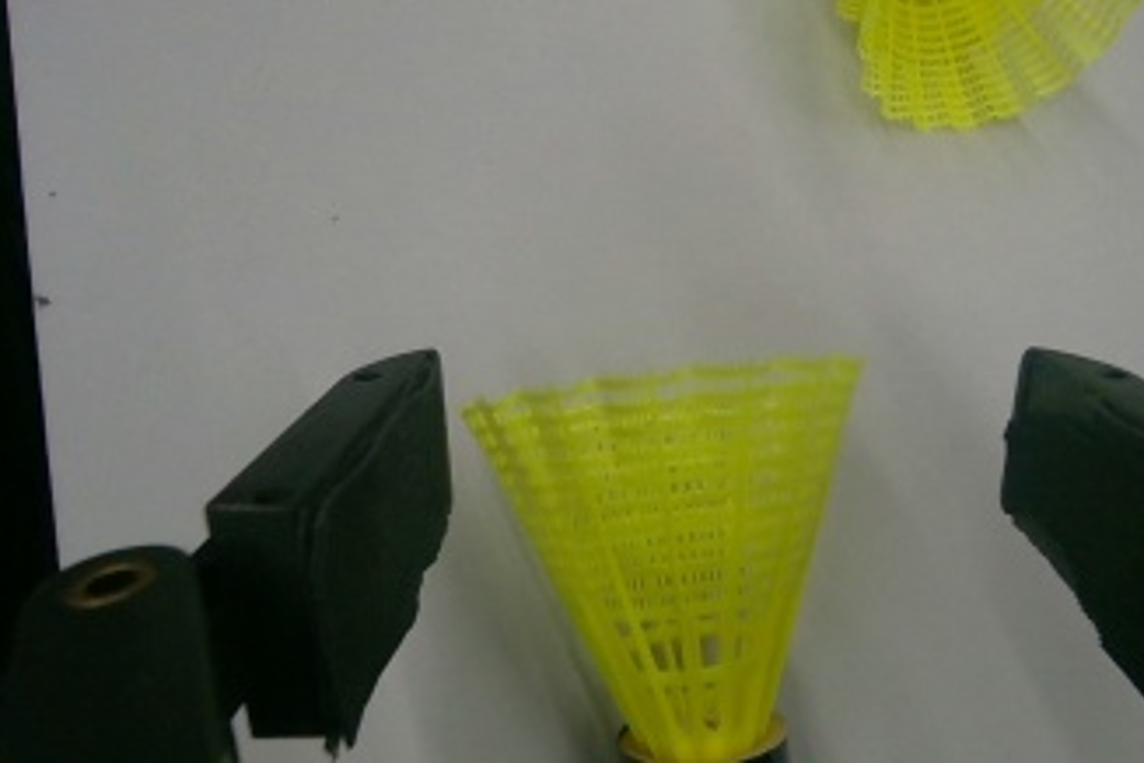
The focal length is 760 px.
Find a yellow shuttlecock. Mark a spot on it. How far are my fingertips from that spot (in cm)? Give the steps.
Where the fingertips would meet: pixel (719, 401), depth: about 11.2 cm
Yellow shuttlecock: pixel (988, 1), depth: about 19.6 cm
Ahead = object depth - fingertip depth = 19.6 - 11.2 = 8.4 cm
Right of the fingertips: about 7.7 cm
Down from the fingertips: about -9.7 cm
Straight-line distance = sqrt(ahead^2 + right^2 + down^2) = sqrt(8.4^2 + 7.7^2 + (-9.7)^2) = 15.0 cm
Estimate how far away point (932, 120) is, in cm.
19.2
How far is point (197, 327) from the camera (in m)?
0.15
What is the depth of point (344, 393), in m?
0.08
